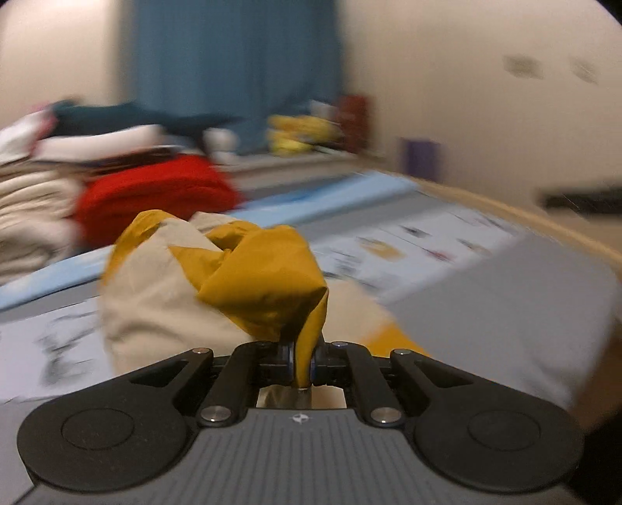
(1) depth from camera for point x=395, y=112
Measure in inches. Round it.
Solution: 62 inches
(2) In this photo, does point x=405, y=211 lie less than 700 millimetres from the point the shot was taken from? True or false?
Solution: false
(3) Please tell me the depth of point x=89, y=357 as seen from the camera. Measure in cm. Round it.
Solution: 38 centimetres
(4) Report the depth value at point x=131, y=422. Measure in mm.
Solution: 50 millimetres
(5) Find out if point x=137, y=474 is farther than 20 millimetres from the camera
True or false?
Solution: true
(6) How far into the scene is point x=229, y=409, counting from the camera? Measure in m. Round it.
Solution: 0.06 metres
